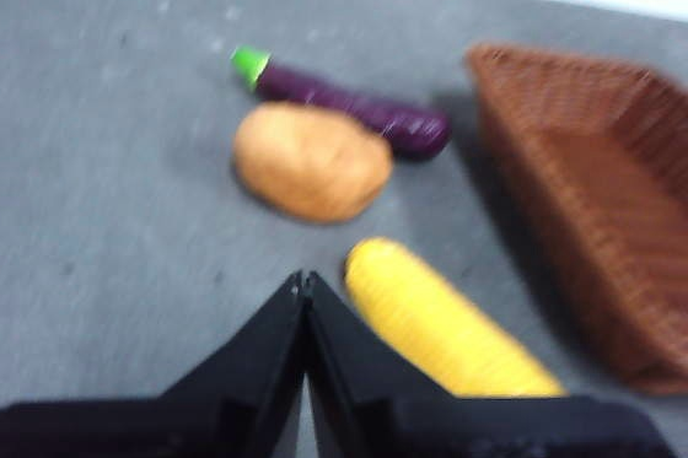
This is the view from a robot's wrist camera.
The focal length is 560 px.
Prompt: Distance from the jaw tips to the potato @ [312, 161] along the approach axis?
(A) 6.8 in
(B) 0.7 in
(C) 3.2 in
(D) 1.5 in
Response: (A) 6.8 in

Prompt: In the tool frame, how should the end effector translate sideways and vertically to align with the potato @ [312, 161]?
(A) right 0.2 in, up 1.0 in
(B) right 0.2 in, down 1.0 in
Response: (B) right 0.2 in, down 1.0 in

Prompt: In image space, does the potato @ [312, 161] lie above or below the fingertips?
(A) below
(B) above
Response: (B) above

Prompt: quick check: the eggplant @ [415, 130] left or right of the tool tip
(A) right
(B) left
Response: (A) right

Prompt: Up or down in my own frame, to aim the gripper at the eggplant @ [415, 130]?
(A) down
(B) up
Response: (A) down

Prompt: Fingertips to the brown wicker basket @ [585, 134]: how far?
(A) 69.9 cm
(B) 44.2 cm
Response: (B) 44.2 cm

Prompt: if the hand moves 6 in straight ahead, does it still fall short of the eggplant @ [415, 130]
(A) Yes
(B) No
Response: (A) Yes

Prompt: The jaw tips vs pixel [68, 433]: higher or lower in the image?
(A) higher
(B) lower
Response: (A) higher

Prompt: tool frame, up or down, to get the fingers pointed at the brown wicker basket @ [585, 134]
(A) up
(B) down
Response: (B) down

